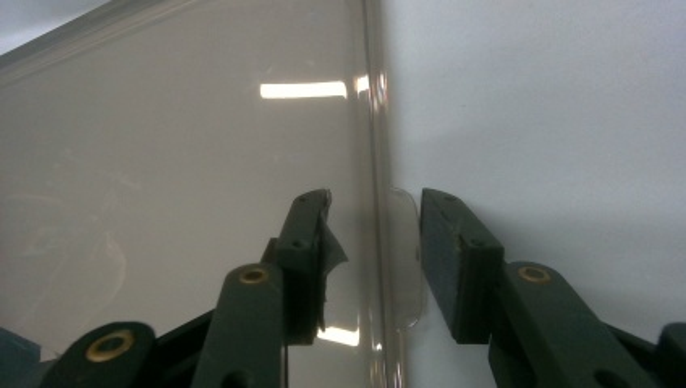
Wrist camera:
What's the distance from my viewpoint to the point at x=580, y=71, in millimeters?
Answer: 100 millimeters.
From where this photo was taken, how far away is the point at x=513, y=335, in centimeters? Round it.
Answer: 6 centimeters.
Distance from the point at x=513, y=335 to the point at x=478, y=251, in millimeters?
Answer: 16 millimeters.
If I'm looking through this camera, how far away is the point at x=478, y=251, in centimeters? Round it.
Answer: 7 centimeters.
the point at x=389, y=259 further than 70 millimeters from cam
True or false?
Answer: True.
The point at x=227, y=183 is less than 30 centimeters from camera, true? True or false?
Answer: True.
